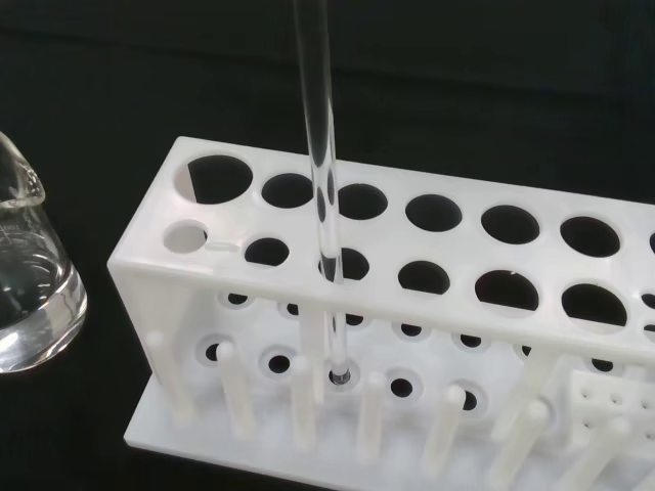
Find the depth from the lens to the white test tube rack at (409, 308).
20.9 cm from the camera.

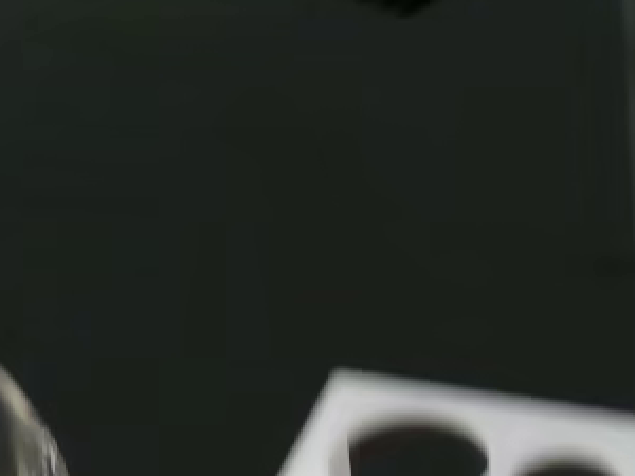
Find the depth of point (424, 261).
45.8 cm from the camera.

